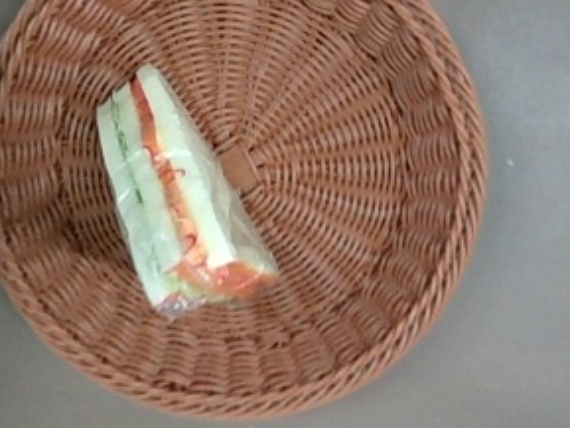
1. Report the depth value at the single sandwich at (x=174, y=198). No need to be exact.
391 millimetres
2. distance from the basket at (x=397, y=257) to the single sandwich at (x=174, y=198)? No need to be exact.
156 millimetres
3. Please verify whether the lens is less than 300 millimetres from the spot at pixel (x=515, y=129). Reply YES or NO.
NO
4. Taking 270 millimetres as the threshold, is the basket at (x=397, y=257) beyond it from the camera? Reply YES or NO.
YES
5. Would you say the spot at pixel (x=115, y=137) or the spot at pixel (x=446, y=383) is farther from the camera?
The spot at pixel (x=446, y=383)
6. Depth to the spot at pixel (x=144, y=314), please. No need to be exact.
495 millimetres
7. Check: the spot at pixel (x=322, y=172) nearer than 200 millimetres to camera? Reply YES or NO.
NO
